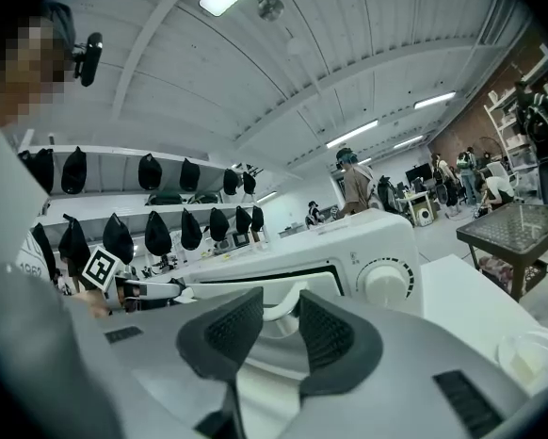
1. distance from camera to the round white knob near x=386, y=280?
Maybe 9.5 cm.
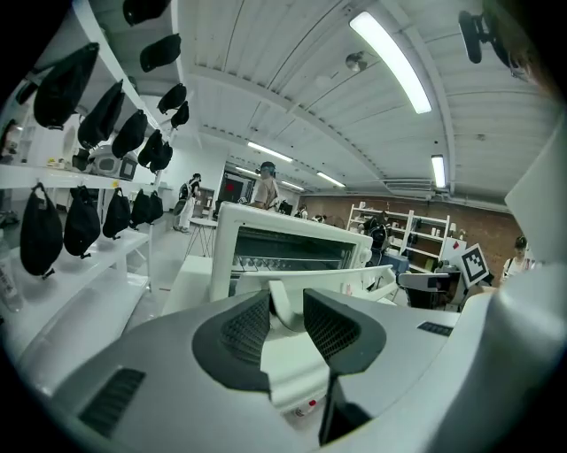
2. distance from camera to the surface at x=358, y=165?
Maybe 327.5 cm.
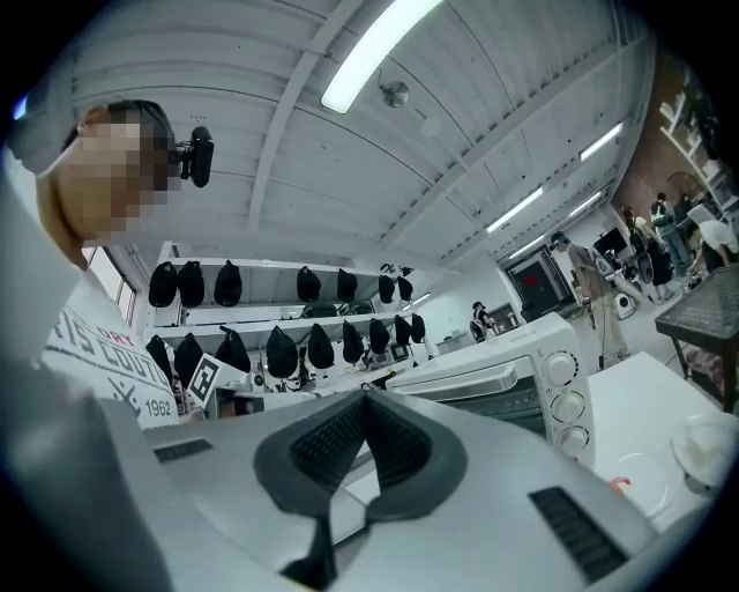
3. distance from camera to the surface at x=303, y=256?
Maybe 239.1 cm.
